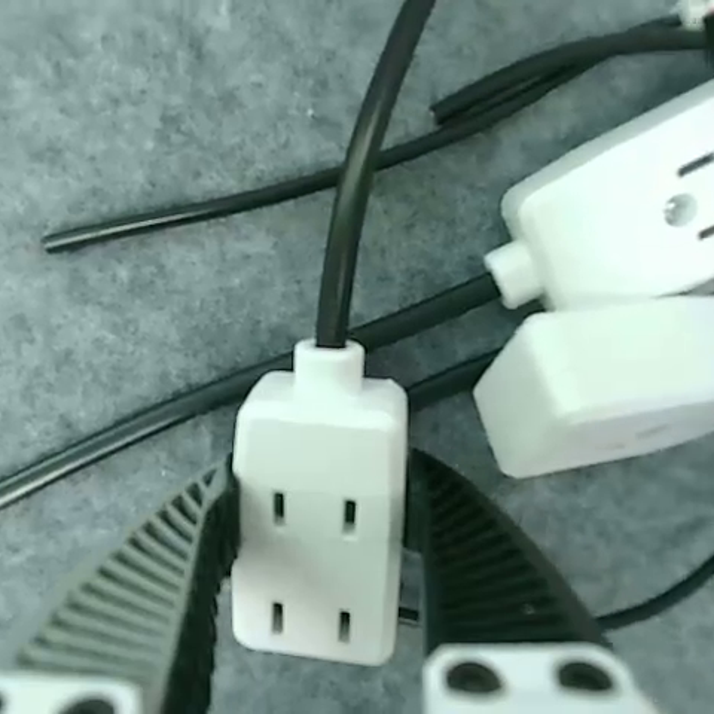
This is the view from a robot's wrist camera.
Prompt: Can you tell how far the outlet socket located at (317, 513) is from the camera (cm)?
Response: 11.1

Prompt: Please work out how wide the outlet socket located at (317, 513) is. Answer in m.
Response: 0.027

